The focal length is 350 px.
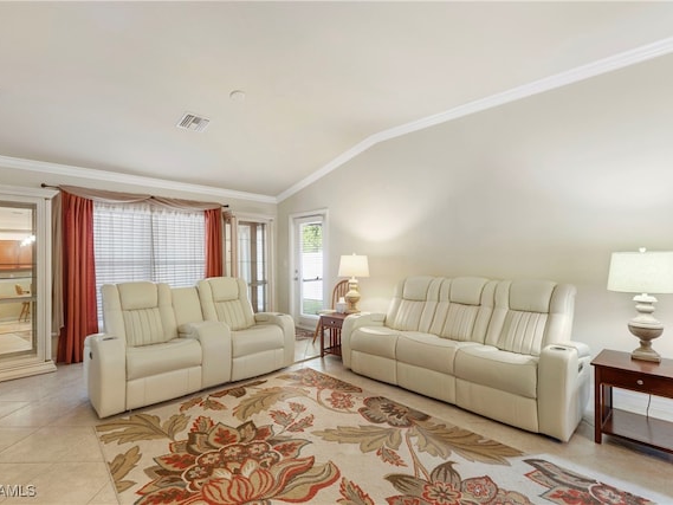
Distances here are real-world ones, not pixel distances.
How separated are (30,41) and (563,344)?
14.4ft

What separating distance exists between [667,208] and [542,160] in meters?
1.00

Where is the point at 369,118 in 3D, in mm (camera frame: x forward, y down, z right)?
(4068, -1545, 379)

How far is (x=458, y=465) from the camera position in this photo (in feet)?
7.00

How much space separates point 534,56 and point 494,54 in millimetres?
320

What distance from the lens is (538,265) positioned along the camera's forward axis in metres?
3.34

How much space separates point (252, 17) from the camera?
7.77 feet

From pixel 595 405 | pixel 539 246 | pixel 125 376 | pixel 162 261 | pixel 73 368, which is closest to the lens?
pixel 595 405

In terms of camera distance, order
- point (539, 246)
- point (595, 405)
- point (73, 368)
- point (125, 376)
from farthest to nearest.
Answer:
point (73, 368) > point (539, 246) > point (125, 376) > point (595, 405)

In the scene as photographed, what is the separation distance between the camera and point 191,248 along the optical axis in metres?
5.33

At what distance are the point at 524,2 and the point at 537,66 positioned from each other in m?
0.86

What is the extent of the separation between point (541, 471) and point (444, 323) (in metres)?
1.54

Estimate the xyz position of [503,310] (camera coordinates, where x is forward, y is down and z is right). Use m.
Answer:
(3.19, 0.52, 1.50)

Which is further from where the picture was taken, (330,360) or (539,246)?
(330,360)

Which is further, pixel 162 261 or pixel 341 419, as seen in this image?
pixel 162 261

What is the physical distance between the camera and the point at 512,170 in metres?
3.50

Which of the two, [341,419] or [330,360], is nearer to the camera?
[341,419]

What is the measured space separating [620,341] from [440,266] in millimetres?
1720

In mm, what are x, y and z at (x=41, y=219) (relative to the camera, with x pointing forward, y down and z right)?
(3701, -352, -3140)

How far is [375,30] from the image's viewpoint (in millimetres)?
2536

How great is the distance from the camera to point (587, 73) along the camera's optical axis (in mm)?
3000

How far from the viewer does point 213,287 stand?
13.1 feet

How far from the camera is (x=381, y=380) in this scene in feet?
11.5
